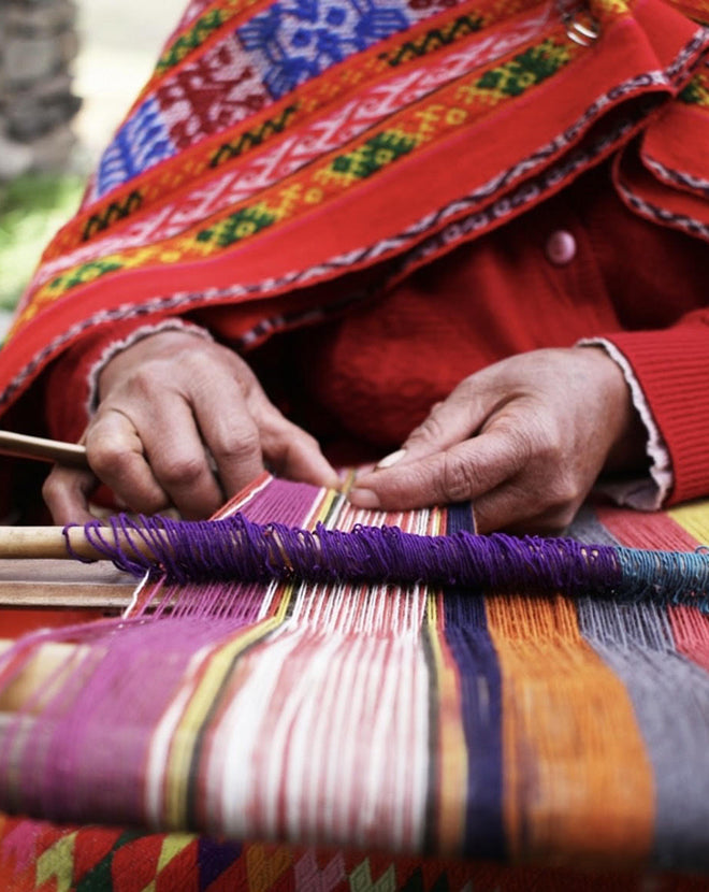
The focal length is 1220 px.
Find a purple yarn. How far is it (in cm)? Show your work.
Position in the image: (350, 557)
Edges: (92, 544), (617, 565)
Apparent size = sqrt((617 - 92)^2 + (565 - 544)^2) = 525 px
Real size: about 27.0 cm
Distance from the camera = focal length * real size / apparent size = 1220 * 27.0 / 525 = 62.7 cm
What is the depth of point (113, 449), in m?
0.750
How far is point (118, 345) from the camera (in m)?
0.862
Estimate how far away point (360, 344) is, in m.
0.930
